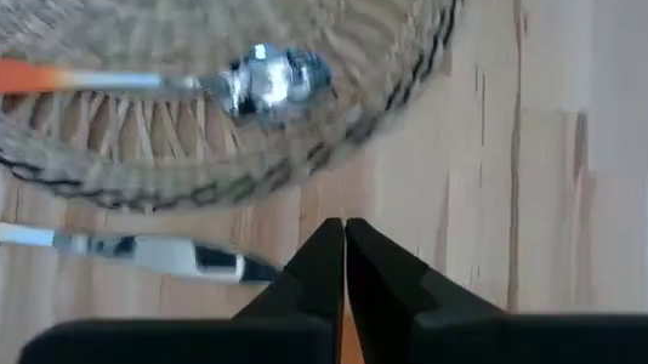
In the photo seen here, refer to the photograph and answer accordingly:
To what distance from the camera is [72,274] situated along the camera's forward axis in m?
0.215

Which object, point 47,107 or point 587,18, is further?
point 587,18

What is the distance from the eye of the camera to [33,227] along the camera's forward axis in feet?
0.697

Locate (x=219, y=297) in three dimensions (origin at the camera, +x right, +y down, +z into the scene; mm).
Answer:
(-60, 66, 223)

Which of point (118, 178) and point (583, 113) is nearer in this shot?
point (118, 178)

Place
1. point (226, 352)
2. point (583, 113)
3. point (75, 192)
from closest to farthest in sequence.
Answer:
point (226, 352) → point (75, 192) → point (583, 113)

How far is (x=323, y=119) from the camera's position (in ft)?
0.765

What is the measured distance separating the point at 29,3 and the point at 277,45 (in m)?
0.145

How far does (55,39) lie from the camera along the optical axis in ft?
0.714

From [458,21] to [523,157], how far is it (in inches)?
3.64

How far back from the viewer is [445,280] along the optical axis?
72 mm

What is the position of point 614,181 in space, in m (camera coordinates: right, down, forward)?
(0.180, 0.000, 0.252)

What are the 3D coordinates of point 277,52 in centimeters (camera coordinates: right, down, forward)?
(-2.7, -7.5, 22.8)

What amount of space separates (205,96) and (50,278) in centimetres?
13.4

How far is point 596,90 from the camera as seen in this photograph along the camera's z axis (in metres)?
0.253

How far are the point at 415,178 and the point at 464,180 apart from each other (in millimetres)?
30

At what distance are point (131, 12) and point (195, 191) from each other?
0.110m

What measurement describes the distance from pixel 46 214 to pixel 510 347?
0.813 ft

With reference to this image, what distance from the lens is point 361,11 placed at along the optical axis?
9.32 inches

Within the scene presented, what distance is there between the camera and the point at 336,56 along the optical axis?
235mm

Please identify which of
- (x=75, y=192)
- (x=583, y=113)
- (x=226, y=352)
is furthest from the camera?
(x=583, y=113)

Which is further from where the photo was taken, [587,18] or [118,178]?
[587,18]

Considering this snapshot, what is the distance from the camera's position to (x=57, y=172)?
0.215 metres
